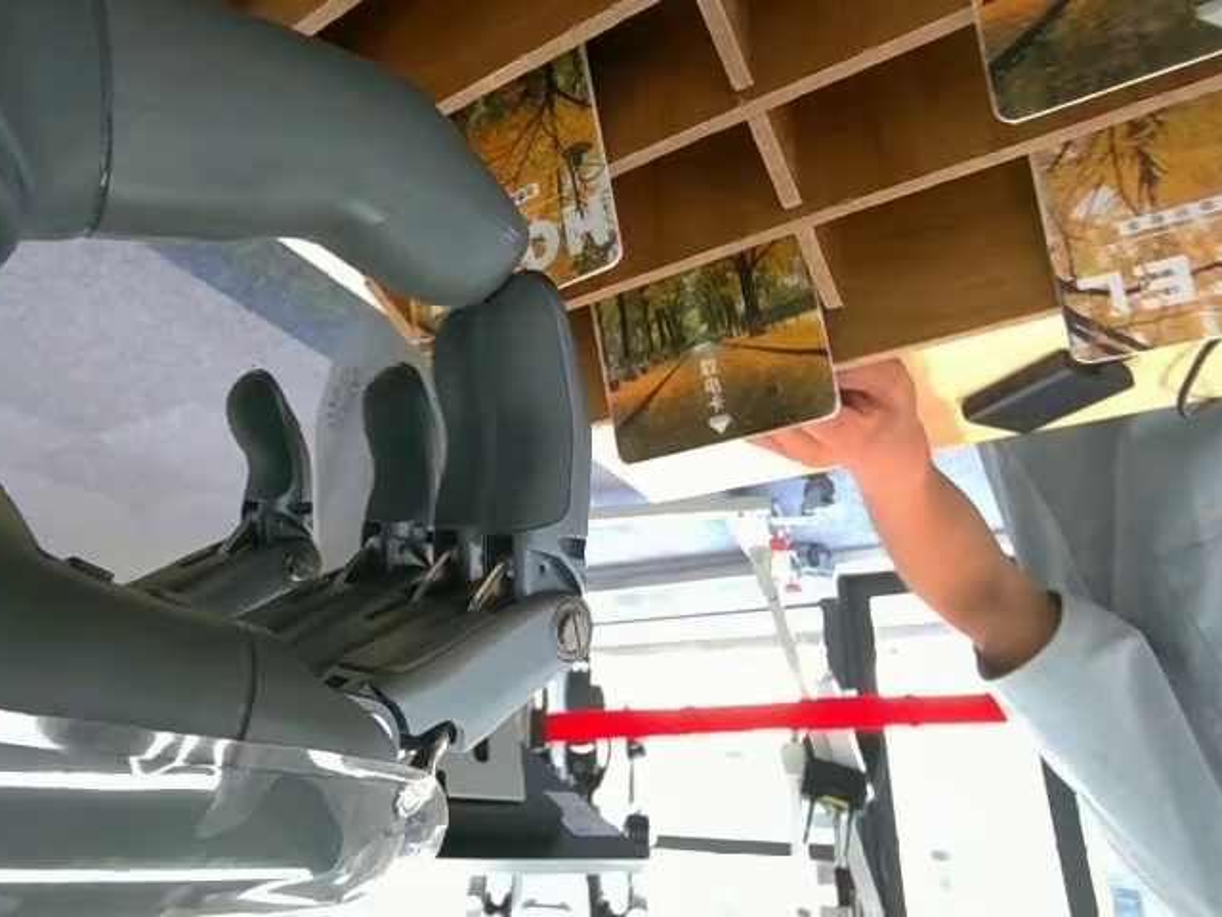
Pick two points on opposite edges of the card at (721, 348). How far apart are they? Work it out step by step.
Real size: about 4.9 cm
Opposite edges: (606, 376), (822, 324)
Apparent size = sqrt((822 - 606)^2 + (376 - 324)^2) = 222 px
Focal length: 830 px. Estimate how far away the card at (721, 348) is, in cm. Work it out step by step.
Depth = focal length * real size / apparent size = 830 * 4.9 / 222 = 18.3 cm
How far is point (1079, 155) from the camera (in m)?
0.156
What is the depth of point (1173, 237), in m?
0.149
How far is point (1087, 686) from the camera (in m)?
0.588
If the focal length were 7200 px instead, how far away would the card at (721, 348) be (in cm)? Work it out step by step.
Depth = focal length * real size / apparent size = 7200 * 4.9 / 222 = 158.9 cm
